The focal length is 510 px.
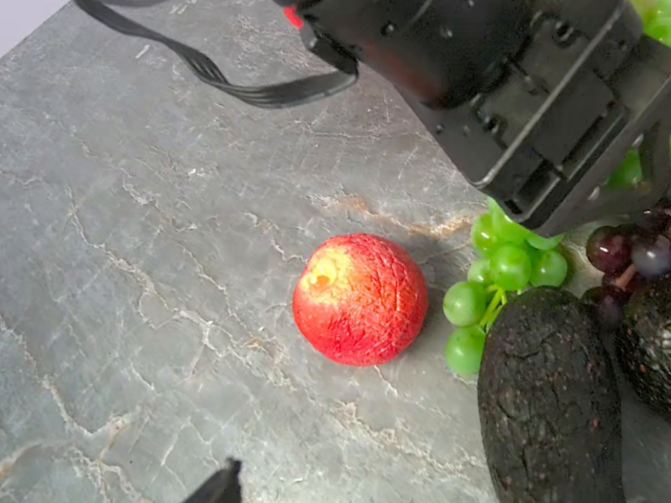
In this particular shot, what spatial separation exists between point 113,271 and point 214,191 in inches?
3.03

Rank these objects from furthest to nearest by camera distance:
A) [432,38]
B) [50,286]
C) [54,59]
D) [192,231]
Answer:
[54,59] > [50,286] > [192,231] > [432,38]

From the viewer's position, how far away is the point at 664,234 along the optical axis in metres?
0.182

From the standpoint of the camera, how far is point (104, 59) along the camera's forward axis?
1.626ft

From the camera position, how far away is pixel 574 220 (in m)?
0.162

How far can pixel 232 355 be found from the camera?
0.295 metres

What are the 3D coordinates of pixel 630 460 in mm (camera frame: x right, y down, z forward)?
(115, 77, 183)

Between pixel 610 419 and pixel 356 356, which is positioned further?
pixel 356 356

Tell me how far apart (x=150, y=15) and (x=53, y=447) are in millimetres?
349

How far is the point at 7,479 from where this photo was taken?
330mm

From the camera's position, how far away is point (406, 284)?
22.1 cm

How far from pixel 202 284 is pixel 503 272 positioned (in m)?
0.186

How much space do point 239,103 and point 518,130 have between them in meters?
0.284

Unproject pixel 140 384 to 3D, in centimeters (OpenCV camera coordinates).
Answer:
(-10.0, 6.6, 31.6)

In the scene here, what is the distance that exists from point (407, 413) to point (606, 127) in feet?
0.493

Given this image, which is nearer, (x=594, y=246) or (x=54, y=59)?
(x=594, y=246)

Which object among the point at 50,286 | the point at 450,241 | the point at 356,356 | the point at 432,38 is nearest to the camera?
the point at 432,38

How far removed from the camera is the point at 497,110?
0.145 meters

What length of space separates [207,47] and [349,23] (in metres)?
0.335

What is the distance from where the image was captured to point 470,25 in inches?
5.28

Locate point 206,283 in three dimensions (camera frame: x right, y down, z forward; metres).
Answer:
(-0.070, 0.016, 0.326)

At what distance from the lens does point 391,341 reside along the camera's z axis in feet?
0.724

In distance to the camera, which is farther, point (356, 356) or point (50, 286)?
point (50, 286)
